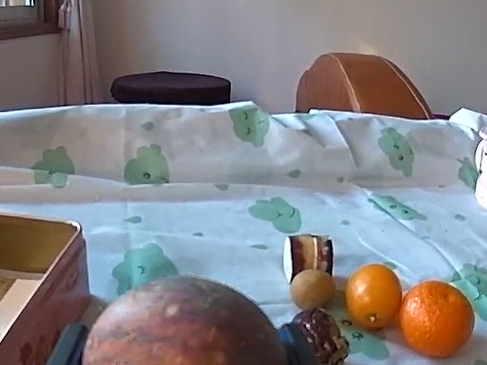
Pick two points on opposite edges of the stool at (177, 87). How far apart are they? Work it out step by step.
True size ≈ 56.6 cm
Edges: (111, 86), (230, 89)
Size in pixels = √((230 - 111)² + (89 - 86)²) = 119 px
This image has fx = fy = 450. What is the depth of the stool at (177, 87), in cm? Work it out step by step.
Distance = focal length · true size / size in pixels = 450 · 56.6 / 119 = 214.0 cm
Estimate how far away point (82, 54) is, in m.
2.213
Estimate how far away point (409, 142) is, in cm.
47.7
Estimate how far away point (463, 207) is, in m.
0.414
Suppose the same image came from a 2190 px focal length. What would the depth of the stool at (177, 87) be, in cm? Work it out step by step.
Distance = focal length · true size / size in pixels = 2190 · 56.6 / 119 = 1041.6 cm
